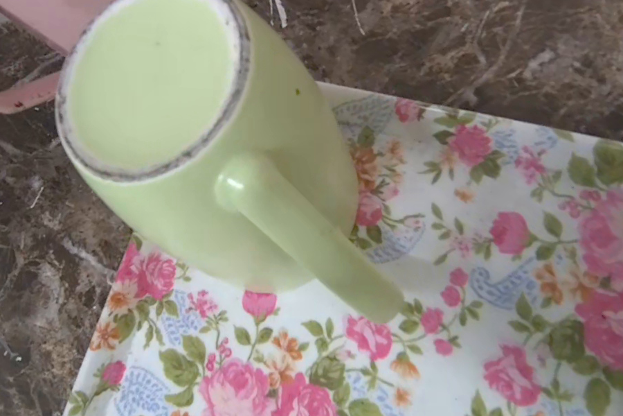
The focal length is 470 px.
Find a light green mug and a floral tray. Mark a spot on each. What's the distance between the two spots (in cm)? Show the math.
Light green mug: pixel (197, 130), depth ≈ 11.3 cm
Floral tray: pixel (534, 231), depth ≈ 18.2 cm
Difference in the image plane ≈ 12.2 cm
Depth difference = 18.2 - 11.3 = 6.9 cm
Total distance = sqrt(difference in the image plane^2 + depth difference^2) = sqrt(12.2^2 + 6.9^2) = 14.0 cm
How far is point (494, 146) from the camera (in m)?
0.190
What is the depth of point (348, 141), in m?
0.213
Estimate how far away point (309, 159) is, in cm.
13.7
